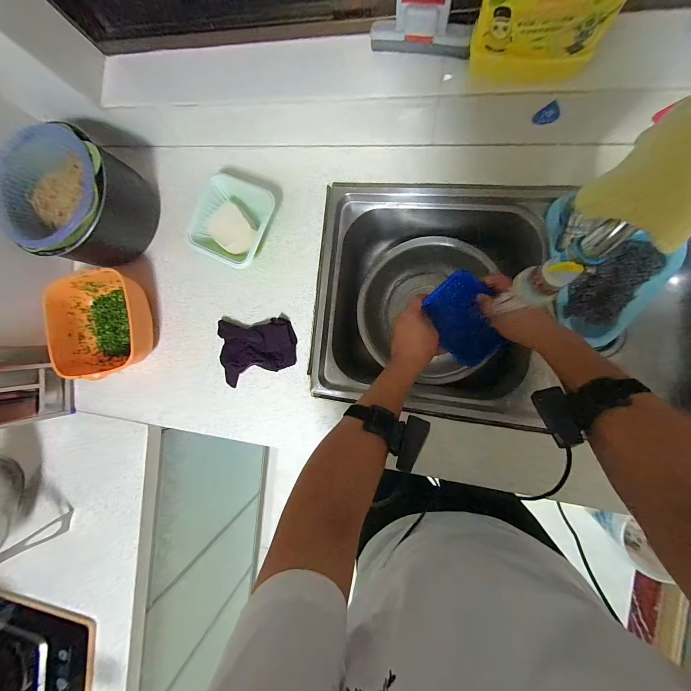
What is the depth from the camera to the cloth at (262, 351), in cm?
60.3
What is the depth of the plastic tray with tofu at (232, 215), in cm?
58.9
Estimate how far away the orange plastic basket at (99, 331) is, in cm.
61.8
